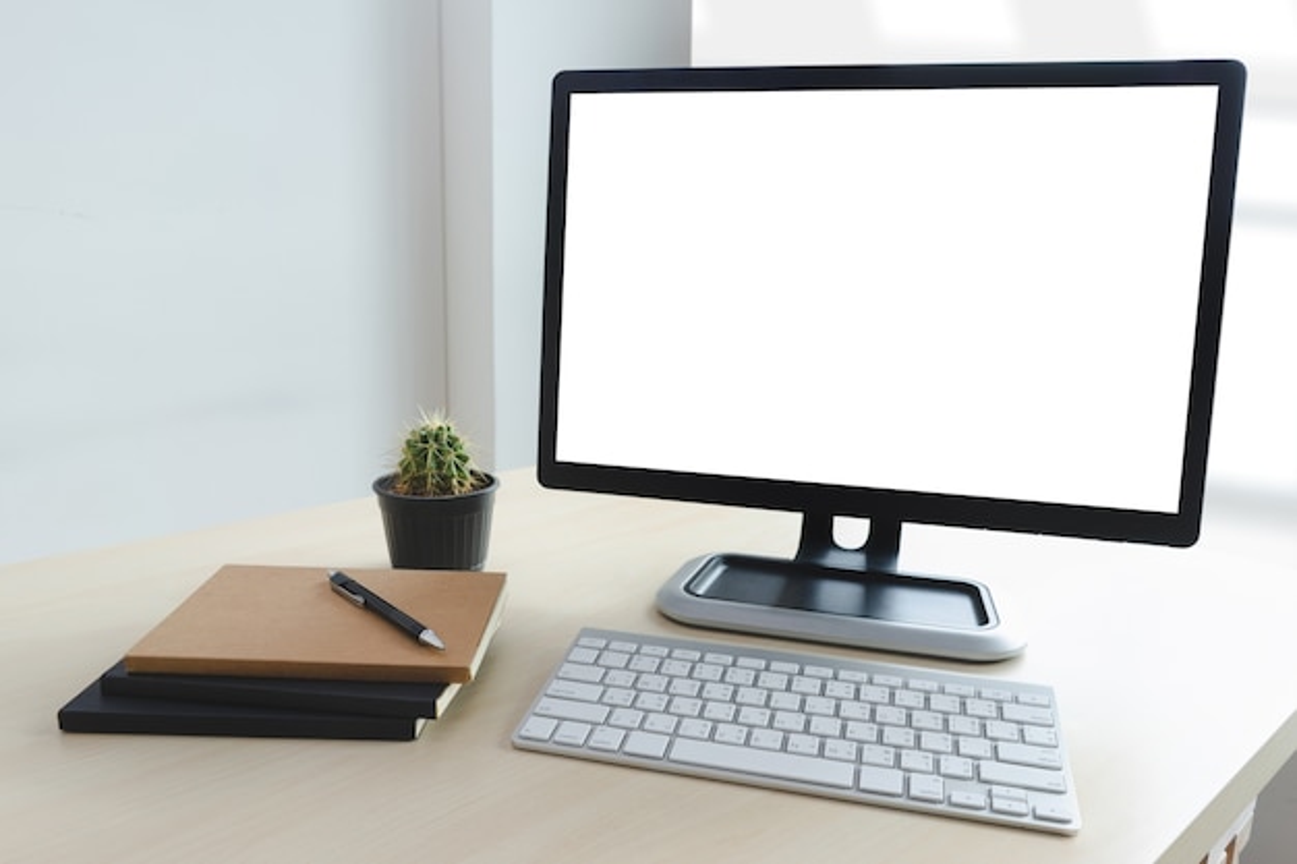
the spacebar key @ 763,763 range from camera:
0.94 m
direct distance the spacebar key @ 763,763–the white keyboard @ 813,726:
0.05 m
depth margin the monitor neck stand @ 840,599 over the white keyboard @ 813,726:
0.17 m
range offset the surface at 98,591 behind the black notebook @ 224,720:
0.20 m
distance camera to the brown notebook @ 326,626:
1.04 m
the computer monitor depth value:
1.13 m
